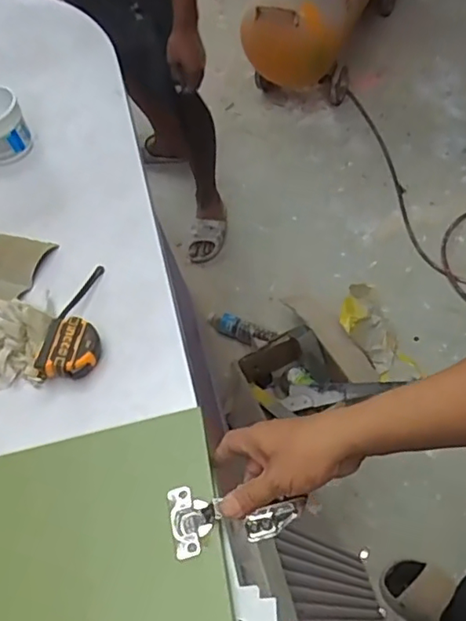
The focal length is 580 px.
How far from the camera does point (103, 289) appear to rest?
0.720 meters

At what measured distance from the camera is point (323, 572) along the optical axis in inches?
49.02

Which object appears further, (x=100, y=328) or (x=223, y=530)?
(x=100, y=328)

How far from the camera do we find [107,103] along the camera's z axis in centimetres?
90.6

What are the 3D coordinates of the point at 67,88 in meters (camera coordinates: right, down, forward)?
(-0.264, -0.357, 0.944)

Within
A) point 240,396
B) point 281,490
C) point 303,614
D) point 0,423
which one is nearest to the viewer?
point 281,490

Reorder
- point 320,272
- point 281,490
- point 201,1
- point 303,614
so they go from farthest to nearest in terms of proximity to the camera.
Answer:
point 201,1, point 320,272, point 303,614, point 281,490

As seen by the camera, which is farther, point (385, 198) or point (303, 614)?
point (385, 198)

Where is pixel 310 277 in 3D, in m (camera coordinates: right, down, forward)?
(0.239, -0.100, 1.743)

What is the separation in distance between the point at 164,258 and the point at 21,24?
62.8cm

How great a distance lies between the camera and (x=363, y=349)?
152.3 centimetres

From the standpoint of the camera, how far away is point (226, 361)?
1654 mm

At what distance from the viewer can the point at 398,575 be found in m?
1.246

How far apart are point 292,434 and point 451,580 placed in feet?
3.163

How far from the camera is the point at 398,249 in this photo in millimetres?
1724

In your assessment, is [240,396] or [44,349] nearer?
[44,349]

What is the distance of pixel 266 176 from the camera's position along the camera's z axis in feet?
6.489

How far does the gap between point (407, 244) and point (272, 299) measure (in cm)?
45.1

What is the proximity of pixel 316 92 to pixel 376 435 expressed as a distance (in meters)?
1.848

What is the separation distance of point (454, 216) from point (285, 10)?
822 millimetres

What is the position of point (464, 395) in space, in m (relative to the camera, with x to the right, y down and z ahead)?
(0.183, 0.067, 0.440)

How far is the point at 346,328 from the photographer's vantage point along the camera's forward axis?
1.460 m

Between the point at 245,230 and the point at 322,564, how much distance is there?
1.021m
